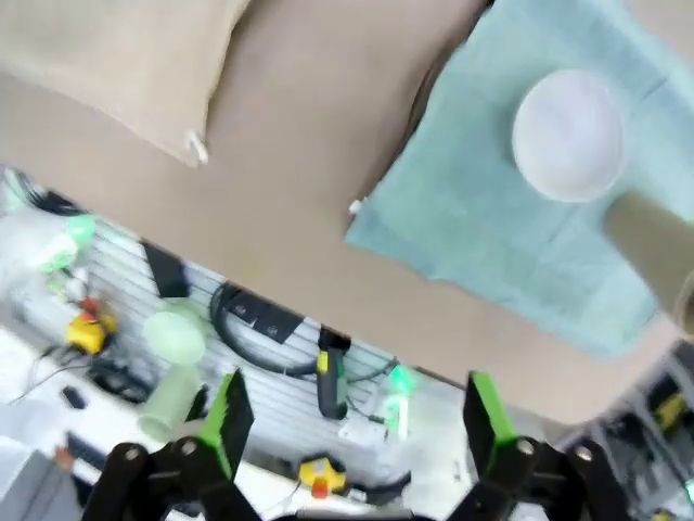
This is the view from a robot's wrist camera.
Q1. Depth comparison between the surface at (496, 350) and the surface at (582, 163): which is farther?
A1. surface at (496, 350)

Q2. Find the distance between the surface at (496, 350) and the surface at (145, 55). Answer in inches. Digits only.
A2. 20.1

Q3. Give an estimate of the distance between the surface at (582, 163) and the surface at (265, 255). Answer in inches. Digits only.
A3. 13.2

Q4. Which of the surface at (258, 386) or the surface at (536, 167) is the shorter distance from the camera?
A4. surface at (536, 167)

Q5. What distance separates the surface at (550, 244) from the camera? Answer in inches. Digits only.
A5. 14.9

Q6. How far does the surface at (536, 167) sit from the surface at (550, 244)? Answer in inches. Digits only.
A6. 4.0

